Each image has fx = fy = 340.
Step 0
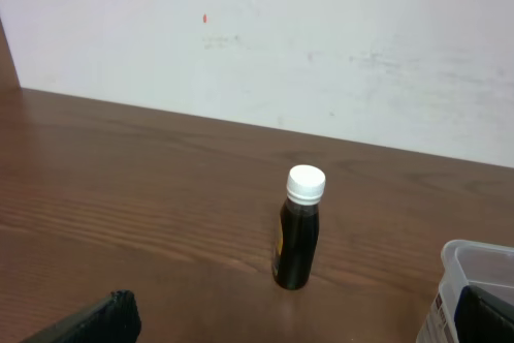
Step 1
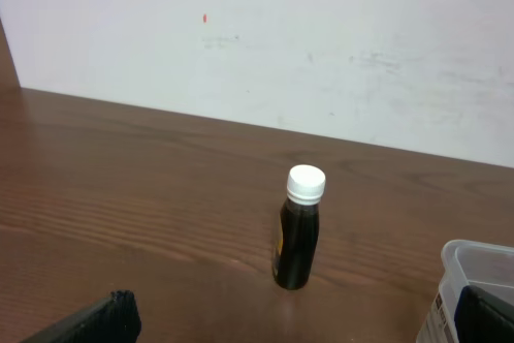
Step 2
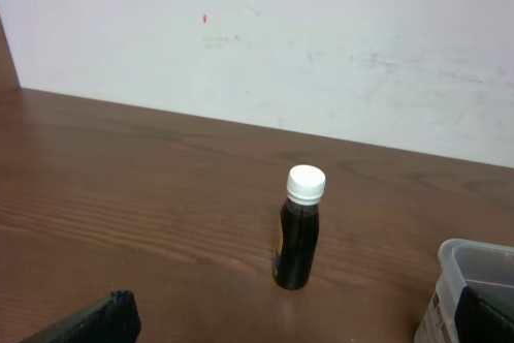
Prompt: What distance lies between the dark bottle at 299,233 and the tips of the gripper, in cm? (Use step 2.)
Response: About 18.1 cm straight-line.

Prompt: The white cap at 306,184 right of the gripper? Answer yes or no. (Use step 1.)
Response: Yes

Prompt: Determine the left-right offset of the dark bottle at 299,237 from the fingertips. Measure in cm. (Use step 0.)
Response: For the dark bottle at 299,237: 0.9 cm to the right.

